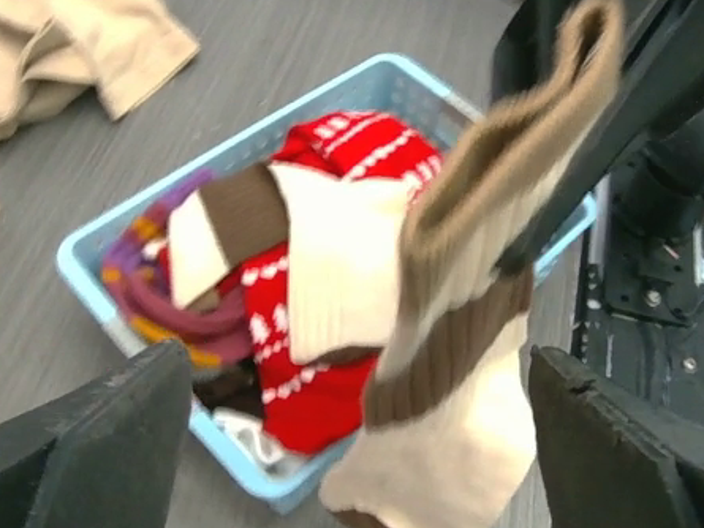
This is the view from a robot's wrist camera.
**How much farther into the scene does point (356, 122) lie than point (476, 218)? Use inches.**
approximately 13.6 in

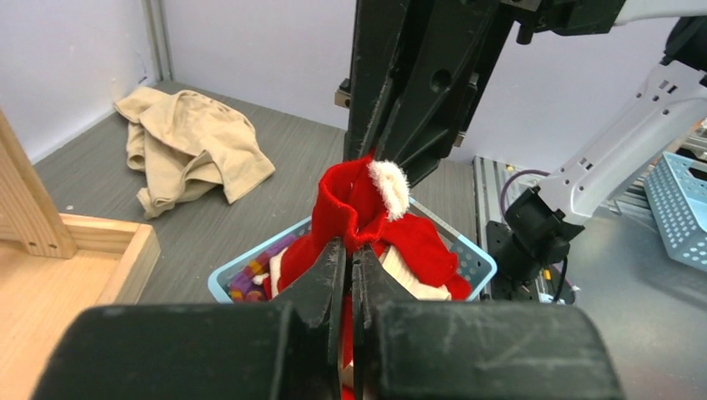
**How much farther into the scene does point (163, 72) lie than point (651, 240)? Use inches.**
approximately 4.1 in

